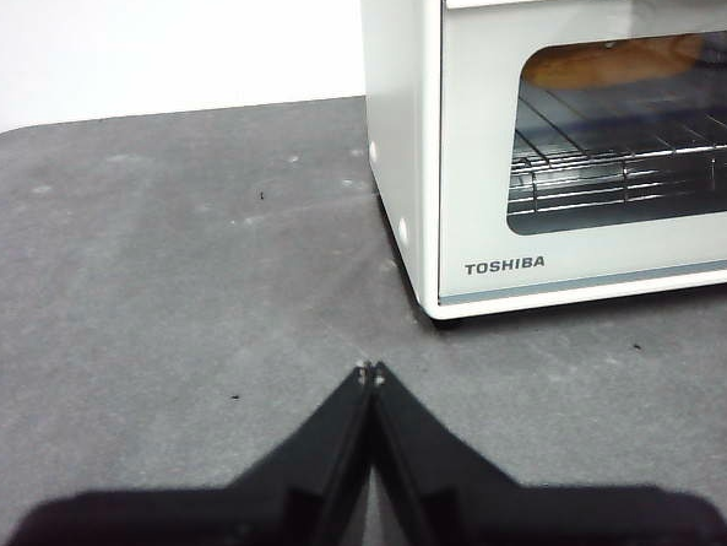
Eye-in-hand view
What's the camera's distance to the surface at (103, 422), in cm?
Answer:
About 26.0 centimetres.
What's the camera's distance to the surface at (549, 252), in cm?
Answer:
About 26.0 centimetres.
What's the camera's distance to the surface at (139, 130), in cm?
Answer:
About 62.2 centimetres.
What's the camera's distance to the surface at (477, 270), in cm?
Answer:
About 26.2 centimetres.
